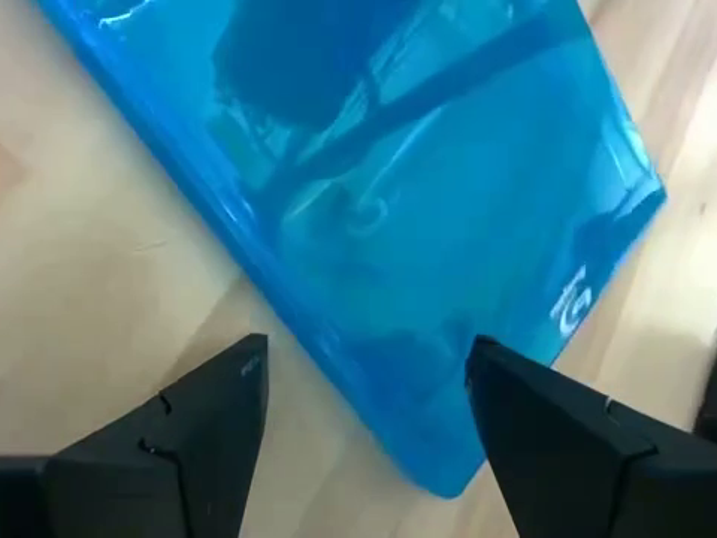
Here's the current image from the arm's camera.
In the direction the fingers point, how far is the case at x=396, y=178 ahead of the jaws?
3 centimetres in the pointing direction.
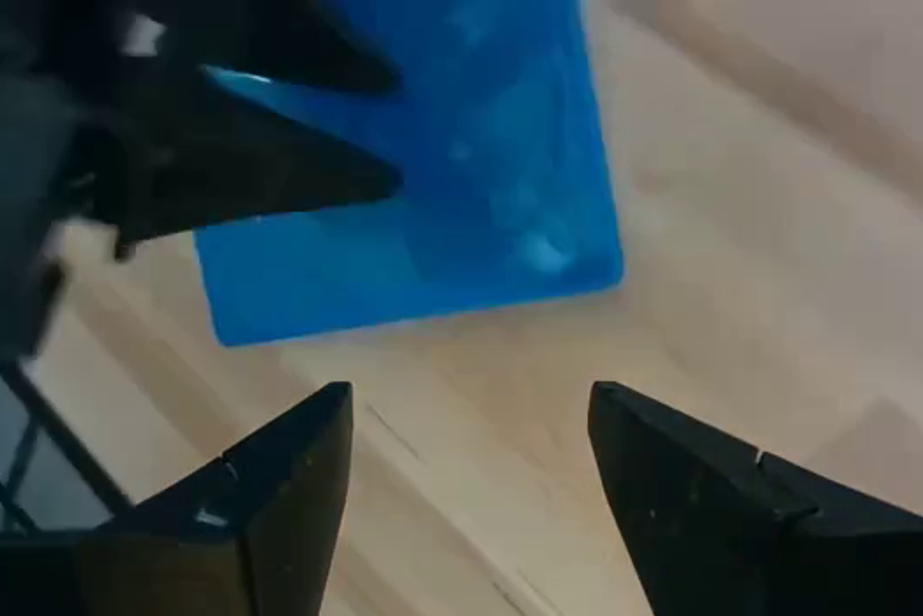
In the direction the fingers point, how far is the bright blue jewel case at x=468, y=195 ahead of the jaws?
10 centimetres in the pointing direction.
